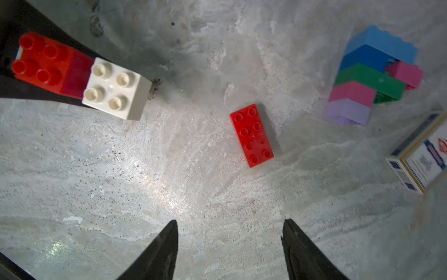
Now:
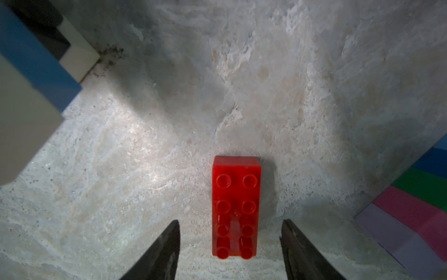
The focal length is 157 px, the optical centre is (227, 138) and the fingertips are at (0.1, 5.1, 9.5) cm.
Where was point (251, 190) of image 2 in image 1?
[254, 116]
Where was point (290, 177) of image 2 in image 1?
[275, 108]
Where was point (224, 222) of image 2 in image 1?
[248, 140]
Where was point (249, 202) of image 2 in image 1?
[256, 123]
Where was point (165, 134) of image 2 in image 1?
[197, 115]
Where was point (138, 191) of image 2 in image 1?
[193, 157]
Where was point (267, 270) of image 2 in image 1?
[288, 173]
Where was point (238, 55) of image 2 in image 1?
[220, 55]
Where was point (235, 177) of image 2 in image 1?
[243, 114]
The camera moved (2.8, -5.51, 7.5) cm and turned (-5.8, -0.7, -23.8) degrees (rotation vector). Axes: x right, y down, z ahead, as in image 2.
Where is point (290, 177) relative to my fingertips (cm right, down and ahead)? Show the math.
In image 1: (275, 108)
Lens distortion: small
Without the rotation = (275, 108) rotated by (5.8, 0.7, 23.8) degrees = (289, 115)
Disparity in y = 115 − 177 = -62 px
Pixels from centre = 115 − 138 = -23 px
Depth = (focal length × move down − pixels from centre × move ahead) ÷ disparity = (157 × (-5.51) − (-23) × 7.5) ÷ (-62) = (-865.07 − (-172.5)) ÷ (-62) = -692.57 ÷ (-62) = 11.2 cm
Right of the camera ≈ 4.4 cm
Down from the camera ≈ 2.6 cm
Offset = (right, down, depth) − fingertips = (4.4, 2.6, 11.2) − (0.1, 5.1, 9.5) = (4.3, -2.5, 1.7) cm
Would closing now pinch that exact spot? no
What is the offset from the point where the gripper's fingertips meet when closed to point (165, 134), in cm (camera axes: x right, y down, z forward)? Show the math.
In image 1: (197, 115)
Lens distortion: small
Without the rotation = (197, 115) rotated by (5.8, 0.7, 23.8) degrees = (214, 89)
Disparity in x = 214 − 165 = 49 px
Pixels from centre = 214 − 227 = -13 px
Depth = (focal length × move right − pixels from centre × move ahead) ÷ disparity = (157 × 2.8 − (-13) × 7.5) ÷ 49 = (439.6 − (-97.5)) ÷ 49 = 537.1 ÷ 49 = 11.0 cm
Right of the camera = (x − centre x) × depth ÷ focal length = (165 − 227) × 11.0 ÷ 157 = -4.3 cm
Down from the camera = (y − centre y) × depth ÷ focal length = (134 − 138) × 11.0 ÷ 157 = -0.3 cm
Offset = (right, down, depth) − fingertips = (-4.3, -0.3, 11.0) − (0.1, 5.1, 9.5) = (-4.4, -5.4, 1.5) cm
Would closing now pinch that exact spot? no
